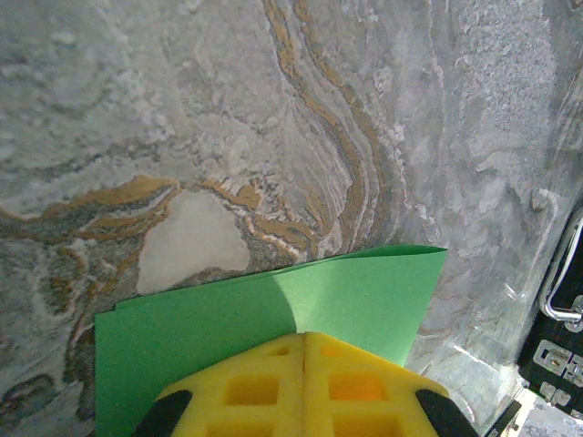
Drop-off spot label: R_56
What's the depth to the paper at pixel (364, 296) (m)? 0.103
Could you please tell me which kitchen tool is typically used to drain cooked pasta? A colander
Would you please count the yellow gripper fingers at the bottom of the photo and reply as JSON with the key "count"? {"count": 2}
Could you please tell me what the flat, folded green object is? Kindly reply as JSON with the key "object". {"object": "paper"}
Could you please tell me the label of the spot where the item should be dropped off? The item should be dropped off at R_56.
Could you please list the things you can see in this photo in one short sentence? I can see a folded green paper, a yellow gripper, a clear plastic item and part of a black case with metal fittings on a grey marbled surface.
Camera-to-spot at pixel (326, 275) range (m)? 0.088
